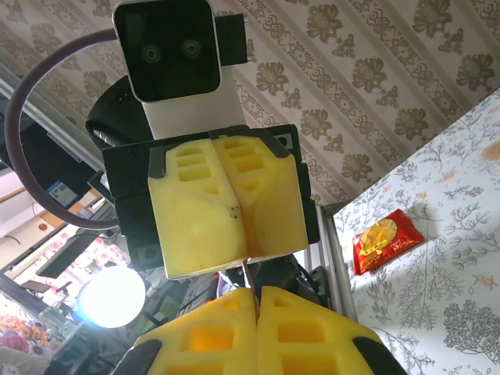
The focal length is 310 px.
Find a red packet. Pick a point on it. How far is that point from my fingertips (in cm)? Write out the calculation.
Where the fingertips would meet: pixel (256, 303), depth ≈ 9.3 cm
Red packet: pixel (393, 236), depth ≈ 43.3 cm
Ahead = object depth - fingertip depth = 43.3 - 9.3 = 34.0 cm
Right of the fingertips ≈ 20.0 cm
Down from the fingertips ≈ 3.4 cm
Total distance = √(ahead² + right² + down²) = √(34.0² + 20.0² + 3.4²) = 39.6 cm
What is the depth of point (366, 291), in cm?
42.1
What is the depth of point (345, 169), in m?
0.69
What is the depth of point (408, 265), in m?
0.40
